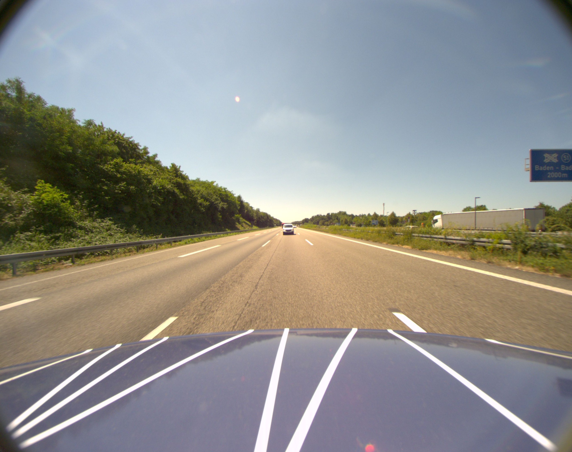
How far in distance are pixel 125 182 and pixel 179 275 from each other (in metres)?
18.0

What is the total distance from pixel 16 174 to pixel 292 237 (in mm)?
23051

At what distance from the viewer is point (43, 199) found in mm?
11875

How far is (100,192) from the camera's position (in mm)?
17222

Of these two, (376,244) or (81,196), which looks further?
(81,196)

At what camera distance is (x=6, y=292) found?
5.62 meters

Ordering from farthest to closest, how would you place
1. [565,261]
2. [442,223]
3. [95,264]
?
1. [442,223]
2. [95,264]
3. [565,261]

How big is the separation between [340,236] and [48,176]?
26.9 meters

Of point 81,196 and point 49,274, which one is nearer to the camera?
point 49,274

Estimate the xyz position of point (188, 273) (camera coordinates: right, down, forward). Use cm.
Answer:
(-361, 166, 734)

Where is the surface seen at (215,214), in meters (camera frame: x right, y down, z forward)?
(-15.26, -3.01, 42.90)

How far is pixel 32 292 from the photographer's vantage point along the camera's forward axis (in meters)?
5.57

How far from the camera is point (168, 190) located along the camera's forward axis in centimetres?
2454

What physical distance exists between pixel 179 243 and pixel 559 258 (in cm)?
2224

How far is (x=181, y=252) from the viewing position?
1365cm

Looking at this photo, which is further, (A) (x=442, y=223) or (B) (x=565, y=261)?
(A) (x=442, y=223)

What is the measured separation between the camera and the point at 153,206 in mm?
22811

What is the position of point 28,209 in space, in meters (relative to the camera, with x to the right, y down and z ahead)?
(-14.27, -1.02, 11.07)

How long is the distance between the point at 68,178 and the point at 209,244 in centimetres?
1260

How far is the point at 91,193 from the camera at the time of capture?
1716 cm

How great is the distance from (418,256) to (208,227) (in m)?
32.9

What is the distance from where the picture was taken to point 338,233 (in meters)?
29.2

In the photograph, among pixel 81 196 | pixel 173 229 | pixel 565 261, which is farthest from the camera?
pixel 173 229
